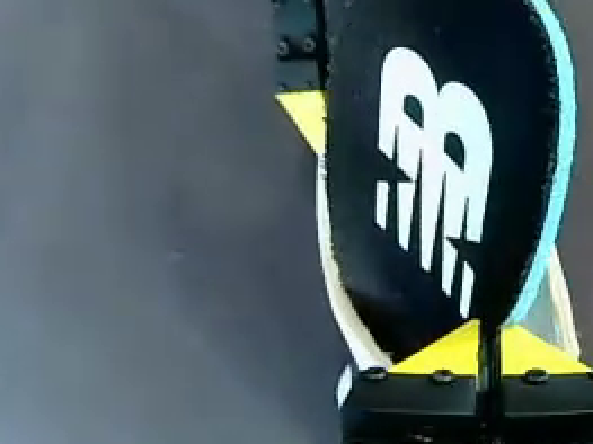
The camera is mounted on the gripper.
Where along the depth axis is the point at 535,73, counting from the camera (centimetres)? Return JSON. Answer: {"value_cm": 8.9}
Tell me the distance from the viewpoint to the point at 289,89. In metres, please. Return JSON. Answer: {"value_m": 0.193}
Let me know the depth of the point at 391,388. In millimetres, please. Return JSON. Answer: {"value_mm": 89}
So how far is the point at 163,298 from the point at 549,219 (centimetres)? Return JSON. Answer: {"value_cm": 22.8}
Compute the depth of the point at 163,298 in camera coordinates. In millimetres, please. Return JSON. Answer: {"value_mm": 271}
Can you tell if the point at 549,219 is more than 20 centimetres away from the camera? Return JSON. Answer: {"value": false}
